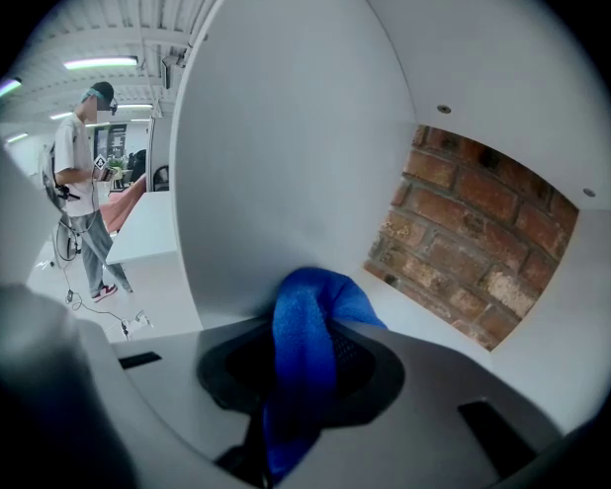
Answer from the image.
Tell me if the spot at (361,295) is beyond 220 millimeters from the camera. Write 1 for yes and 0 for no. 0
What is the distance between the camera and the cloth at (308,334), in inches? approx. 3.1 inches
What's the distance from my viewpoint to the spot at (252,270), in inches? approx. 3.2 inches
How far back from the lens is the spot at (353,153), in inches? approx. 3.6 inches
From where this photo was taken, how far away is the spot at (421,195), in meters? approx. 0.218 meters
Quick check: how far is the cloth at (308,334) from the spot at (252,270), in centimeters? approx. 4.9 centimeters
